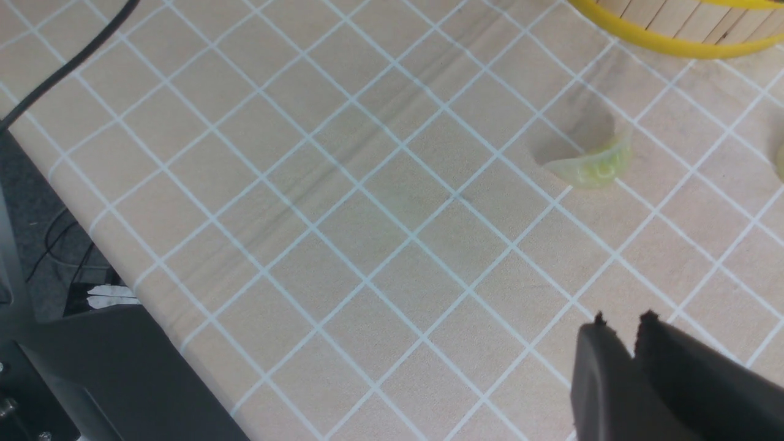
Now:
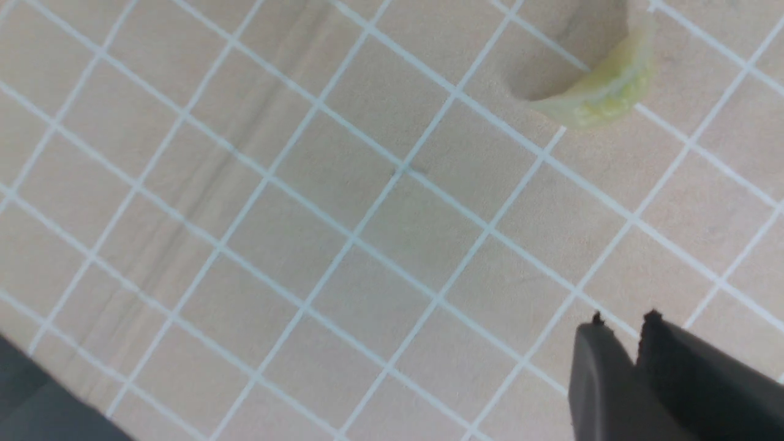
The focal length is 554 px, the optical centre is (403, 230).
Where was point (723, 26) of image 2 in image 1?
[675, 144]
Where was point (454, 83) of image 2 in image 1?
[497, 148]
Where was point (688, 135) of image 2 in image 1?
[654, 205]
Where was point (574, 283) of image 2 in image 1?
[572, 294]
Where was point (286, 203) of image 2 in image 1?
[368, 205]
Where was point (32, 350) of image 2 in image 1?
[139, 280]
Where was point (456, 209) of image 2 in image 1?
[490, 228]
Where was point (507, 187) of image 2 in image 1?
[528, 219]
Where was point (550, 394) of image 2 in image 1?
[549, 378]
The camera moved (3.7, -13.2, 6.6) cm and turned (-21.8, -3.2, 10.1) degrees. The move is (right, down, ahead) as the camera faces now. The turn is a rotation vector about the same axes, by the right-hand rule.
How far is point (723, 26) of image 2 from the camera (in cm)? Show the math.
In image 1: (675, 144)
Lens distortion: small
Corrected for the turn = (675, 144) rotated by (21.8, 3.2, -10.1) degrees = (721, -168)
Parallax in y = -168 - 26 = -194 px
Pixels from centre = -168 - 230 = -398 px
Depth = (focal length · move down - pixels from centre · move ahead) / parallax = (554 · (-13.2) - (-398) · 6.6) / (-194) = (-7312.8 - (-2626.8)) / (-194) = -4686 / (-194) = 24.2 cm
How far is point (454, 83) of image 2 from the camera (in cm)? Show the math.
In image 1: (497, 148)
Lens distortion: small
Corrected for the turn = (497, 148) rotated by (21.8, 3.2, -10.1) degrees = (507, -116)
Parallax in y = -116 - 83 = -199 px
Pixels from centre = -116 - 230 = -346 px
Depth = (focal length · move down - pixels from centre · move ahead) / parallax = (554 · (-13.2) - (-346) · 6.6) / (-199) = (-7312.8 - (-2283.6)) / (-199) = -5029.2 / (-199) = 25.3 cm
